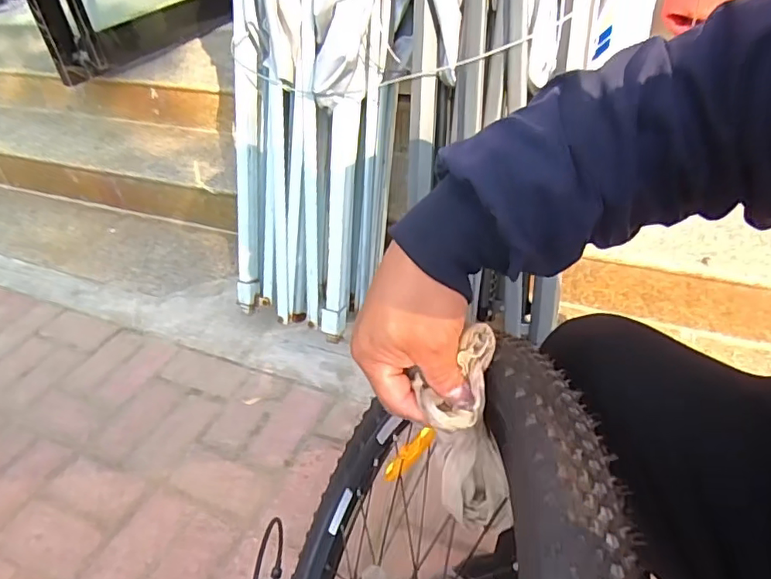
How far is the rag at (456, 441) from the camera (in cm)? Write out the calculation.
Endpoints: (477, 322), (496, 533)
Real span ~ 14.2 cm
Span in the image = sqrt((496 - 477)**2 + (533 - 322)**2) = 212 px
Focal length ~ 550 px
Depth = focal length * real span / span in the image = 550 * 14.2 / 212 = 36.8 cm
